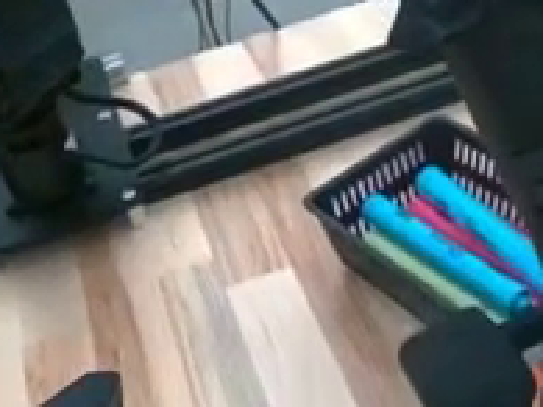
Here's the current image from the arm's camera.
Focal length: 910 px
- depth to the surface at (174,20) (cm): 261
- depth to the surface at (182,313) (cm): 55
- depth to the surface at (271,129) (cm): 66
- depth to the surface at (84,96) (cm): 67
